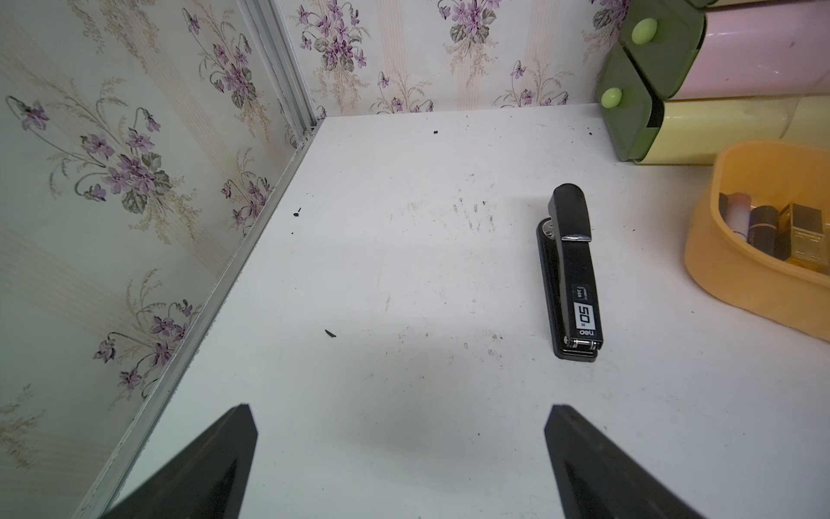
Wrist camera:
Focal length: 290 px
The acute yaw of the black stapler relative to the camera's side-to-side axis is 83 degrees.
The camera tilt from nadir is 38 degrees.
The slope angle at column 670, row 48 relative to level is 89 degrees.
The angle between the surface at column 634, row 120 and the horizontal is 89 degrees.
